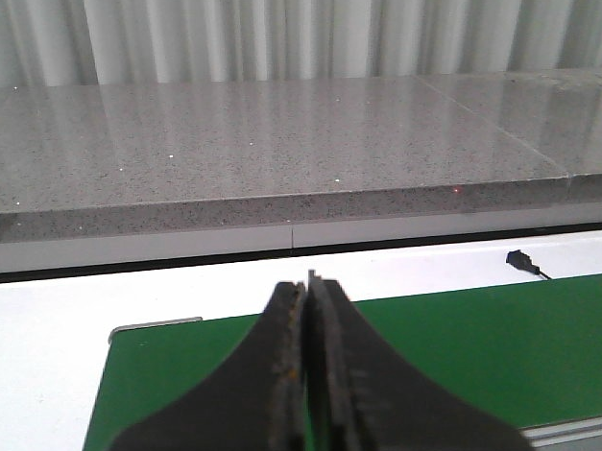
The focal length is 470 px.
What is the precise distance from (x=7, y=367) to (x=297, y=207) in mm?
348

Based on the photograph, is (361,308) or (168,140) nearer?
(361,308)

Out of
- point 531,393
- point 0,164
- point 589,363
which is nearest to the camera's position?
point 531,393

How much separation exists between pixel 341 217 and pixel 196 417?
0.556m

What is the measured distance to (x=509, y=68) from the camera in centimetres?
118.1

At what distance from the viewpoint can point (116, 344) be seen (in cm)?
40.5

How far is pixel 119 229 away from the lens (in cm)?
58.2

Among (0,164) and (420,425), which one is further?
(0,164)

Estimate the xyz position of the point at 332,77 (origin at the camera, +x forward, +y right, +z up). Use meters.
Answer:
(1.129, 0.077, 0.361)

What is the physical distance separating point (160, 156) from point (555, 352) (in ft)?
1.818

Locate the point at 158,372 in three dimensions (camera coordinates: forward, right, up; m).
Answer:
(0.380, -0.112, -0.116)

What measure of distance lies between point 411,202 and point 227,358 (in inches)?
21.91

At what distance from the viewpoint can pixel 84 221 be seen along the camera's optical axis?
1.866ft

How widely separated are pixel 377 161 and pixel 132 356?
1.395 ft

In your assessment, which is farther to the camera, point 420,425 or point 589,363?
point 589,363

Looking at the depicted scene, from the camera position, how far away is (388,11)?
1.067m

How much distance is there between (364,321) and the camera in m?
0.098

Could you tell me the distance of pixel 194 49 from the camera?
105.0 cm

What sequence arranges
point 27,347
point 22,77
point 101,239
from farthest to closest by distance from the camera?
point 22,77 → point 101,239 → point 27,347

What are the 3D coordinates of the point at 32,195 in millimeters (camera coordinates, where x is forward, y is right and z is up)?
(590, -333, 38)

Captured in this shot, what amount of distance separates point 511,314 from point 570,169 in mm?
324

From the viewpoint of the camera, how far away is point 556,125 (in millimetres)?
807

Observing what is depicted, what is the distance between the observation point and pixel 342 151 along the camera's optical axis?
0.710m
